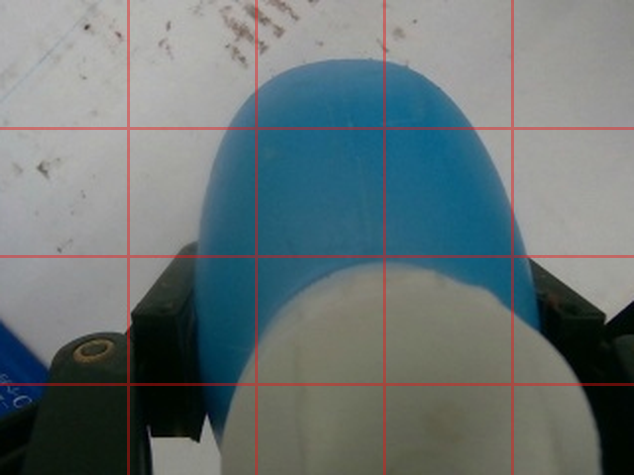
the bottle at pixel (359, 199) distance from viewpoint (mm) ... 70
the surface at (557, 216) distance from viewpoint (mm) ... 227
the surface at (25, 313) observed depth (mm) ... 225
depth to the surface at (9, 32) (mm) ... 214
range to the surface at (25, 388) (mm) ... 204
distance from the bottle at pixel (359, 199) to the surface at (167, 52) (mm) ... 189
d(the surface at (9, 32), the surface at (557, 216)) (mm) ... 299
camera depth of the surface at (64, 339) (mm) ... 227
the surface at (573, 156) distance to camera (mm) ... 224
